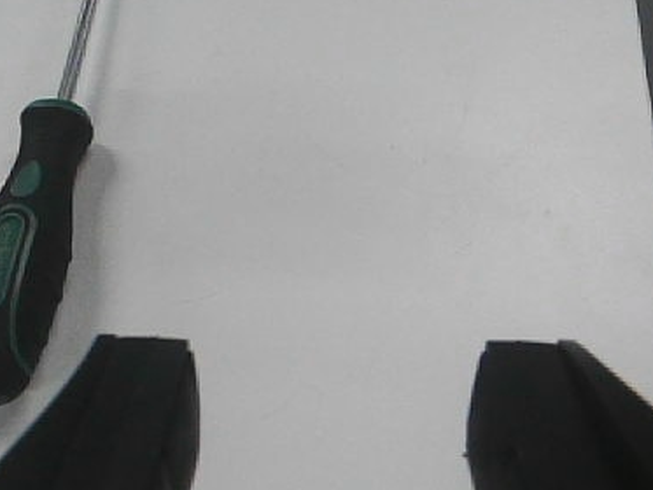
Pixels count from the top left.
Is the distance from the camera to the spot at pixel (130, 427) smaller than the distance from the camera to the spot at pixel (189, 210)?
Yes.
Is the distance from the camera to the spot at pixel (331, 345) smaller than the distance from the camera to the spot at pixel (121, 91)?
Yes.
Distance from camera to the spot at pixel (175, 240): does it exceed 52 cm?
No.
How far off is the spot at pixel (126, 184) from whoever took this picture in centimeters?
Approximately 32.7 cm.
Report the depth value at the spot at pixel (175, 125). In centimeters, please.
Approximately 33.9 cm.
